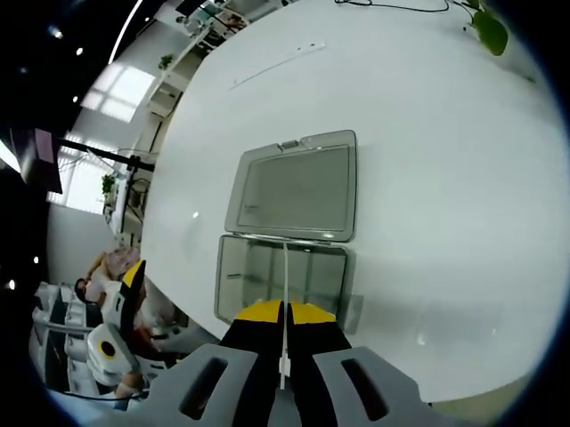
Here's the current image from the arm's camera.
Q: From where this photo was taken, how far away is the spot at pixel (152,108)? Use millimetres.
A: 3060 millimetres
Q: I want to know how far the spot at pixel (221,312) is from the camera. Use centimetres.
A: 21.9 centimetres
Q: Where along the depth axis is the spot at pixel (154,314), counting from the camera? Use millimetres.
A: 844 millimetres
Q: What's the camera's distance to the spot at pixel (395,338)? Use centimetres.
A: 14.0 centimetres
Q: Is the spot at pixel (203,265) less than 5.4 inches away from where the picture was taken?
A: No
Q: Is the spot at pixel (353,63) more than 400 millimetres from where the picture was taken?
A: No
